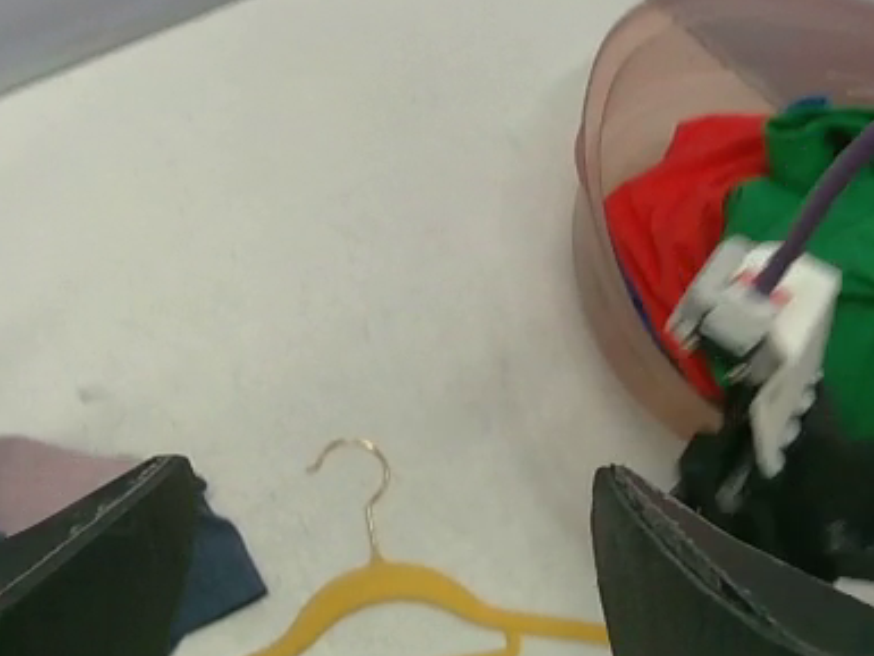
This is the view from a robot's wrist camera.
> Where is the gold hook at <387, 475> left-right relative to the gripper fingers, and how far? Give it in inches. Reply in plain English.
The side-to-side move that centers the gripper on the gold hook at <387, 475> is 0.8 inches left.
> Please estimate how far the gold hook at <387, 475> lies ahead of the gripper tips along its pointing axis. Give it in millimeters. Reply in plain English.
In the gripper's forward direction, the gap from the tips to the gold hook at <387, 475> measures 234 millimeters.
